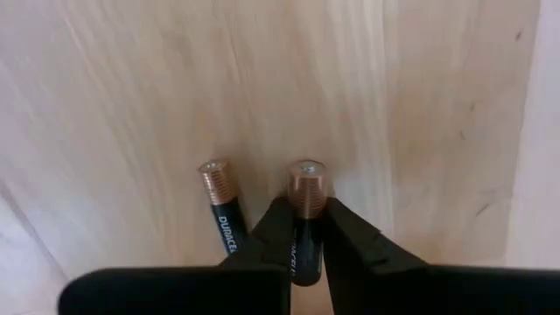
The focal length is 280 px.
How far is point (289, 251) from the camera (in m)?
0.07
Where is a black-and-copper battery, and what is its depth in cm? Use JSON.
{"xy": [214, 169], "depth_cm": 8.9}
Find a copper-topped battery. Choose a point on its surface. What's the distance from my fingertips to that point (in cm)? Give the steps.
Where the fingertips would meet: pixel (308, 207), depth ≈ 10.9 cm
Copper-topped battery: pixel (308, 171), depth ≈ 9.2 cm
Ahead = object depth − fingertip depth = 9.2 − 10.9 = -1.7 cm
Right of the fingertips ≈ -0.2 cm
Down from the fingertips ≈ -1.5 cm
Straight-line distance = √(ahead² + right² + down²) = √((-1.7)² + (-0.2)² + (-1.5)²) = 2.3 cm
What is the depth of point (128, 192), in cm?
9.5
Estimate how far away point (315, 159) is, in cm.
9.4
